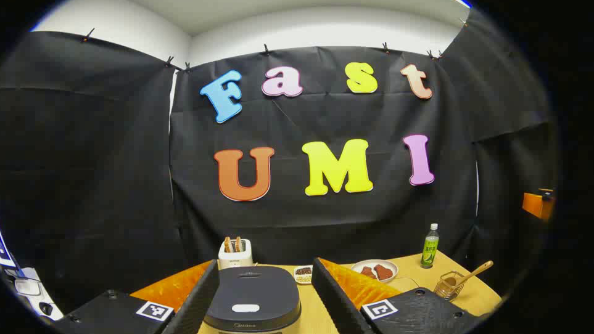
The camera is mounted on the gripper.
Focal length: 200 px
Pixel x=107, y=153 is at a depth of 57 cm.
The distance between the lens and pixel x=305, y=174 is 96 cm.
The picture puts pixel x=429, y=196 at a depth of 88 cm.
